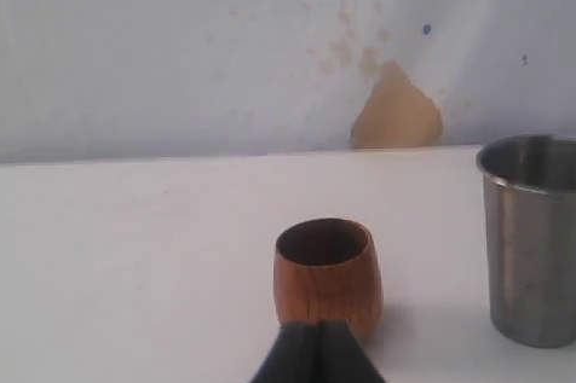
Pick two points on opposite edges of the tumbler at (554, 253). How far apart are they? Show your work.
Actual span ≈ 14.3 cm
Endpoints: (554, 137), (554, 347)
Apparent span = 347 - 137 = 210 px
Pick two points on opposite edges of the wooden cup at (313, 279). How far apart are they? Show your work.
Actual span ≈ 7.3 cm
Endpoints: (274, 279), (380, 279)
Apparent span = 380 - 274 = 106 px
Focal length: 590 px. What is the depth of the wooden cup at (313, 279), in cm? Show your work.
Distance = focal length · actual span / apparent span = 590 · 7.3 / 106 = 40.6 cm
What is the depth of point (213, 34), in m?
0.745
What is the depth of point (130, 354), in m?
0.433
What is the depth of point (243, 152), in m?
0.819
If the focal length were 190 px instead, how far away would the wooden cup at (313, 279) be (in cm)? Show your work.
Distance = focal length · actual span / apparent span = 190 · 7.3 / 106 = 13.1 cm
